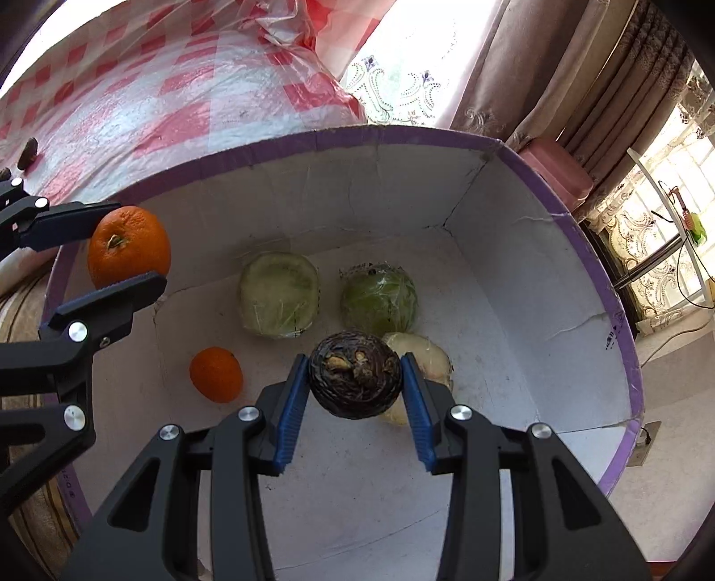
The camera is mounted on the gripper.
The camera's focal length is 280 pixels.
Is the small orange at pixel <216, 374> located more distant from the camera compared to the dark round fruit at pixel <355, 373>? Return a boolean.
True
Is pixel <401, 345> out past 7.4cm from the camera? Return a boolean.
True
